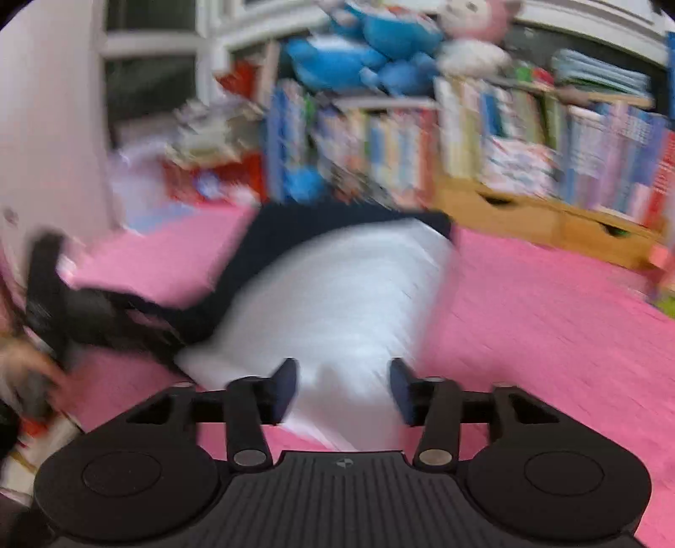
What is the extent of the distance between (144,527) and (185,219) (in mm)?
760

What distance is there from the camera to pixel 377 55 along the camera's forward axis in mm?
489

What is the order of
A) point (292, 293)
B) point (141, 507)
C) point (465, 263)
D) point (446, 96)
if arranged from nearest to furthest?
point (141, 507) → point (292, 293) → point (465, 263) → point (446, 96)

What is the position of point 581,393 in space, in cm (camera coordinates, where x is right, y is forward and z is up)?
(21.4, 21.5, -9.2)

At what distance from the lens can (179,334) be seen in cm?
26.1

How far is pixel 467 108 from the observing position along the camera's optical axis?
0.496m

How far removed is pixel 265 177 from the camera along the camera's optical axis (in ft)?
2.169

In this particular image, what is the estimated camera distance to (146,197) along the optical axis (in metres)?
0.737

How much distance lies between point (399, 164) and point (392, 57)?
0.737 ft

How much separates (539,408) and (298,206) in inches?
13.97

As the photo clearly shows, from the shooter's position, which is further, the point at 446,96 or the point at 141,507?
the point at 446,96

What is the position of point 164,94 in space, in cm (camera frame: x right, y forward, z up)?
(-53.4, 69.7, 58.8)

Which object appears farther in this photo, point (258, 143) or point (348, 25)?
point (258, 143)

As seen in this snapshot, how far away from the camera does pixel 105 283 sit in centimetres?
41.8

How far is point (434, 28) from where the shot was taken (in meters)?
0.435

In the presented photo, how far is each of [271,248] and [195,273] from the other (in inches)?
6.40

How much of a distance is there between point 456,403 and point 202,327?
262 mm

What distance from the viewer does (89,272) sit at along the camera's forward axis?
0.463 m

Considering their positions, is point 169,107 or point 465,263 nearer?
point 465,263

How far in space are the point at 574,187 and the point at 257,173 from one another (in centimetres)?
64.7

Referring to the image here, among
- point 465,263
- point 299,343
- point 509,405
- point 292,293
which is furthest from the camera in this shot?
point 465,263

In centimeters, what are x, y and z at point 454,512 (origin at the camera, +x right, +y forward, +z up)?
(1.8, 4.0, -3.6)

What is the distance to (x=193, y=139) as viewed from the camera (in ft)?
2.144
